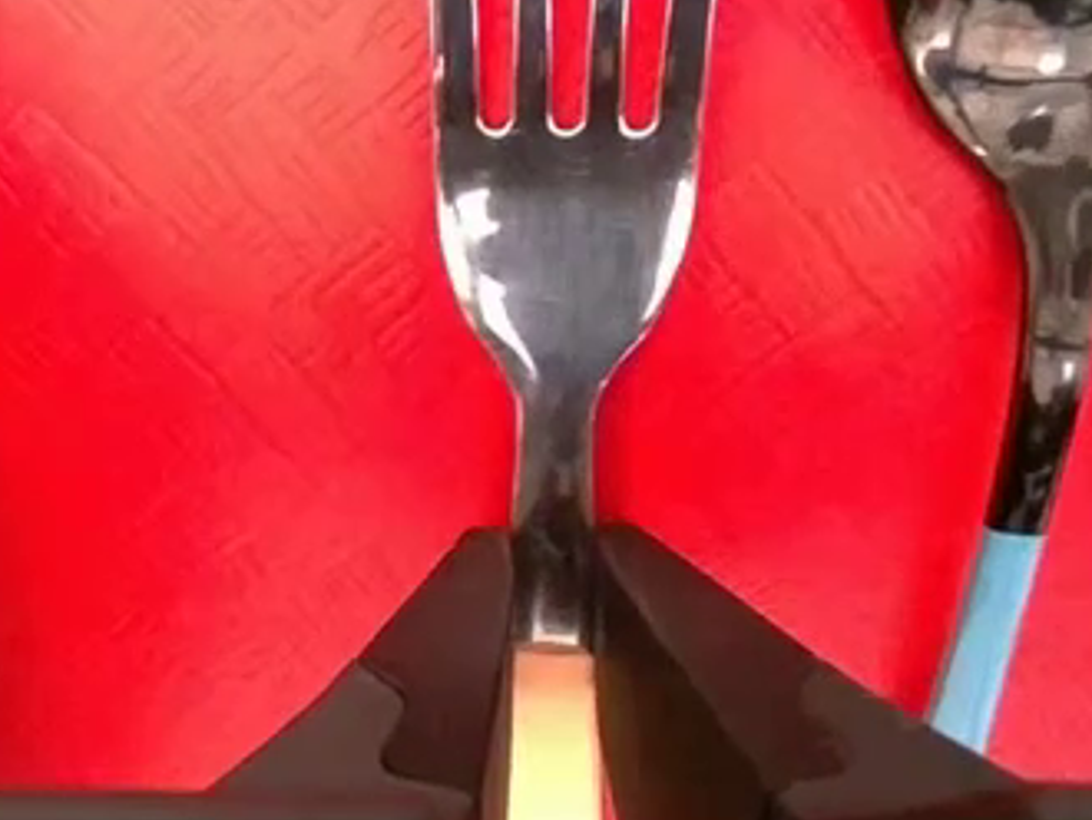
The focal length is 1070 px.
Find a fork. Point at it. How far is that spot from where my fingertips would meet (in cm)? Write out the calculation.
Where the fingertips would meet: pixel (534, 565), depth ~ 10.9 cm
Fork: pixel (564, 209), depth ~ 9.7 cm
Ahead = object depth - fingertip depth = 9.7 - 10.9 = -1.2 cm
Right of the fingertips ~ 0.2 cm
Down from the fingertips ~ -3.4 cm
Total distance = sqrt(ahead**2 + right**2 + down**2) = sqrt((-1.2)**2 + 0.2**2 + (-3.4)**2) = 3.6 cm
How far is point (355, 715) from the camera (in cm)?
6.5
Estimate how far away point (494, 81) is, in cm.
9.6
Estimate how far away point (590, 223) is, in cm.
9.7
